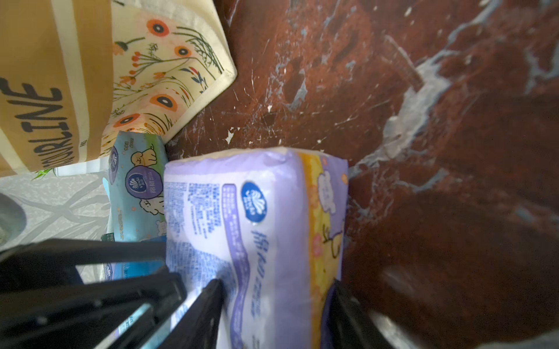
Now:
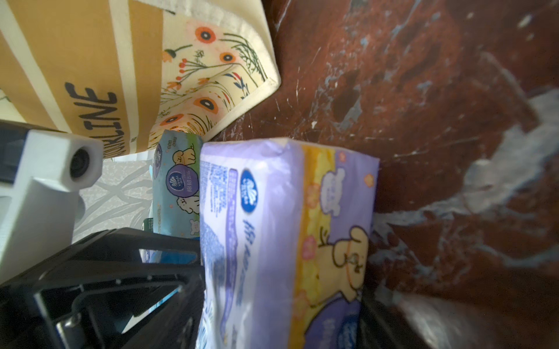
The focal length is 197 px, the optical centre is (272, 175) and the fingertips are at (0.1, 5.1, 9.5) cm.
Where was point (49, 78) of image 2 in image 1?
out of view
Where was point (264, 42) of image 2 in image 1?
[217, 35]
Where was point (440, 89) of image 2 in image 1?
[362, 66]
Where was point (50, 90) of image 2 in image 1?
out of view
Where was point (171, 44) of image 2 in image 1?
[121, 36]
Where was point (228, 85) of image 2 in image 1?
[185, 80]
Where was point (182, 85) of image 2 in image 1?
[137, 80]
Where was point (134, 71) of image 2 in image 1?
[80, 64]
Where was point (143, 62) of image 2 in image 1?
[91, 54]
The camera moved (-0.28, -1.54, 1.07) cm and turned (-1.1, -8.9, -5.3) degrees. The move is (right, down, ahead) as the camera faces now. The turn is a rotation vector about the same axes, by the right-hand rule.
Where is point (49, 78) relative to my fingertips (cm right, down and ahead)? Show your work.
Same point in image 1: out of view, so can't triangulate
Depth by eye ≈ 13.5 cm
Right of the camera ≈ -15.4 cm
Down from the camera ≈ -6.3 cm
Offset = (right, down, depth) - fingertips = (-15.4, -6.3, 13.5) - (0.1, 5.1, 9.5) = (-15.5, -11.4, 4.0) cm
Would closing now pinch that exact spot? no
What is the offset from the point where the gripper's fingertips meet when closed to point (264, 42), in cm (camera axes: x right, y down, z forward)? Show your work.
Same point in image 1: (217, 35)
Lens distortion: small, but non-square pixels can throw off triangulation
Depth by eye ≈ 14.5 cm
Right of the camera ≈ -0.6 cm
Down from the camera ≈ -9.2 cm
Offset = (right, down, depth) - fingertips = (-0.6, -9.2, 14.5) - (0.1, 5.1, 9.5) = (-0.7, -14.3, 5.0) cm
Would closing now pinch that exact spot? no
